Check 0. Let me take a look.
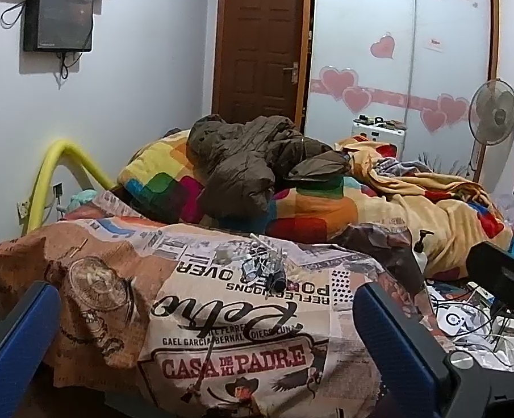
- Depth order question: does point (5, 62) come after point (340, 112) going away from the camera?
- no
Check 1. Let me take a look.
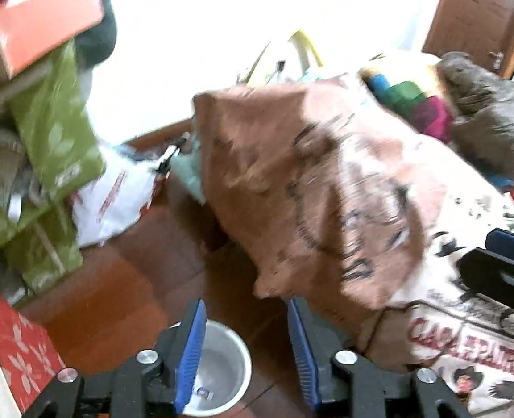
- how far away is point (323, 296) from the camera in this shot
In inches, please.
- about 15.3 inches
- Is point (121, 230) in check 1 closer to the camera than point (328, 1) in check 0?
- yes
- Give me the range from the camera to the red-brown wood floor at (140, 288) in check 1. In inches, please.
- about 26.9 inches
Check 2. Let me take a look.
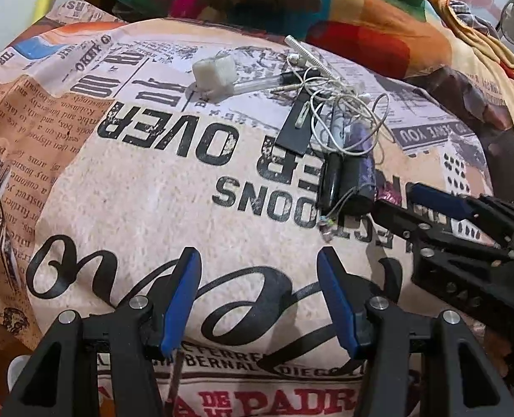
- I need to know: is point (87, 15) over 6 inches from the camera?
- yes
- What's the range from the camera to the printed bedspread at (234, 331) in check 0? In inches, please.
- about 23.8 inches
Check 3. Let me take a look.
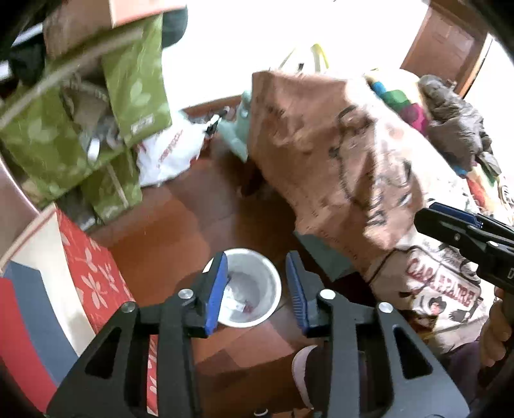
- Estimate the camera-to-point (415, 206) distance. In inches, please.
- about 11.2 inches
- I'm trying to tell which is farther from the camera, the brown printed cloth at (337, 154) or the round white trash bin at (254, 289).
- the round white trash bin
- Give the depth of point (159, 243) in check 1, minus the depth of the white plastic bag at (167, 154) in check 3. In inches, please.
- 5.2 inches
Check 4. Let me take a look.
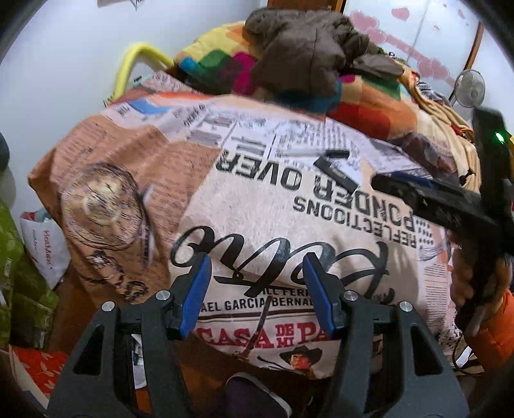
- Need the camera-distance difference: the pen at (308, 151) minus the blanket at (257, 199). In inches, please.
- about 2.3 inches
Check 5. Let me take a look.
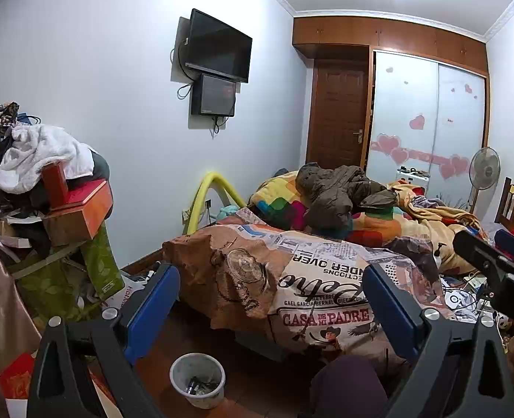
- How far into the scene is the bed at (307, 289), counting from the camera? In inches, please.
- about 25.2 inches
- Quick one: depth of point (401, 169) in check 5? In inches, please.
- about 77.5 inches
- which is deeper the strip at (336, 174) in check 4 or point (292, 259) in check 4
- the strip at (336, 174) in check 4
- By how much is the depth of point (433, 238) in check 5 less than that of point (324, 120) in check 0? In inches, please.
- 68.5 inches
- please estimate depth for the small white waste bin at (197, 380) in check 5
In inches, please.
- about 26.9 inches
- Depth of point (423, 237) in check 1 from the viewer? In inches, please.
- about 12.8 inches
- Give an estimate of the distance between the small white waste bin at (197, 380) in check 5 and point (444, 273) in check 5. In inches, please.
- about 45.8 inches
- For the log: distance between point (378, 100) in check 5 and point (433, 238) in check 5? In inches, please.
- about 77.1 inches
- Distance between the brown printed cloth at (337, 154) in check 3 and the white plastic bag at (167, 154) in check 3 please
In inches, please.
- about 23.3 inches
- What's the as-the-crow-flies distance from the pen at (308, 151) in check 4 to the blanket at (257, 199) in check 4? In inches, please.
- about 5.0 inches
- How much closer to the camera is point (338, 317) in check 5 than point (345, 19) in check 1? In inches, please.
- 29.9 inches
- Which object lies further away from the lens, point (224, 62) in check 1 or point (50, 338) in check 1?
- point (224, 62) in check 1
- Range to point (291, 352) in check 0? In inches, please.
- about 22.9 inches
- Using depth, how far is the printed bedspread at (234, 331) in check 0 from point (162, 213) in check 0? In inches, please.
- about 24.0 inches
